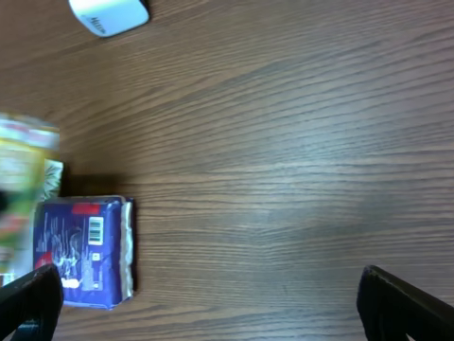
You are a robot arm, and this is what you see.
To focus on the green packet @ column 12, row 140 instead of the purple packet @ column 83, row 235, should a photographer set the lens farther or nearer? Nearer
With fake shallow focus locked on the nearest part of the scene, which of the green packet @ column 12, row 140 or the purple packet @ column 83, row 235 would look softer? The purple packet
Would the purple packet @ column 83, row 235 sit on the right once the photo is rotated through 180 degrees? Yes
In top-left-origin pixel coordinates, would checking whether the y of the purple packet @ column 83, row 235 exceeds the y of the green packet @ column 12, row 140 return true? Yes
